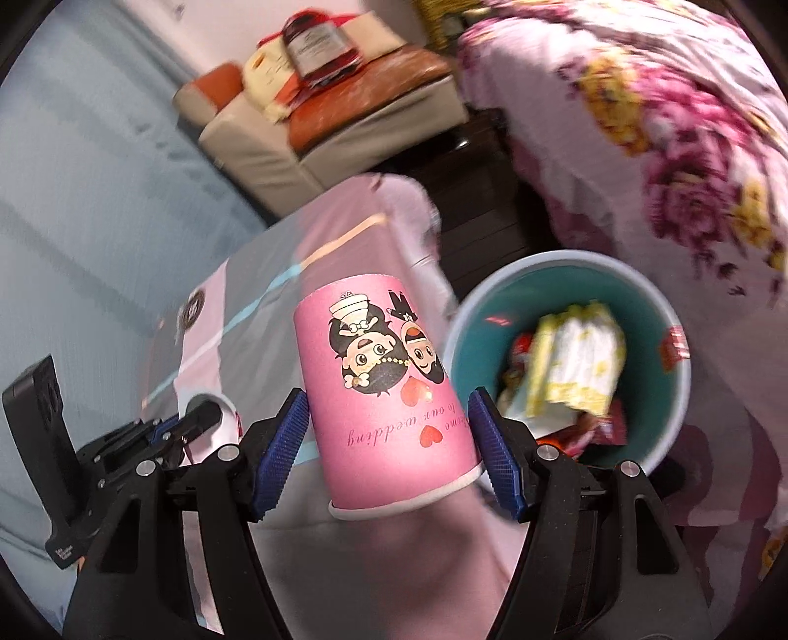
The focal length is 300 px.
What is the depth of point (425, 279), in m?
0.394
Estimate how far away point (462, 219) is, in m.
0.975
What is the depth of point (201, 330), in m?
0.423
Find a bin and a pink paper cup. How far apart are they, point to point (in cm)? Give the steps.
Bin: at (517, 291), depth: about 29.7 cm
Pink paper cup: at (388, 394), depth: about 9.3 cm
Gap in the image plane: about 14.5 cm
Depth gap = 29.7 - 9.3 = 20.4 cm
Distance = sqrt(gap in the image plane^2 + depth gap^2) = sqrt(14.5^2 + 20.4^2) = 25.0 cm
